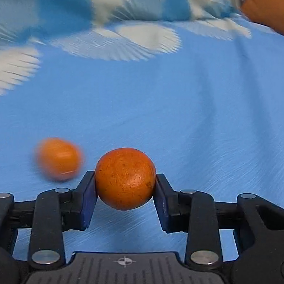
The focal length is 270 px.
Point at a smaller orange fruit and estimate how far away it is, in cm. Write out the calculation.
Pixel: (125, 179)
Edges: (125, 147), (125, 210)
Apparent size = 210 − 147 = 63 px
Real size ≈ 3.1 cm
Distance = focal length × real size / apparent size = 270 × 3.1 / 63 = 13.3 cm
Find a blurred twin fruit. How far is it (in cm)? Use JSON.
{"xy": [59, 159], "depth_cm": 20.7}
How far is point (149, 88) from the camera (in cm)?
34.3
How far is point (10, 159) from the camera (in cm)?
22.0
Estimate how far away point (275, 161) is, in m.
0.246
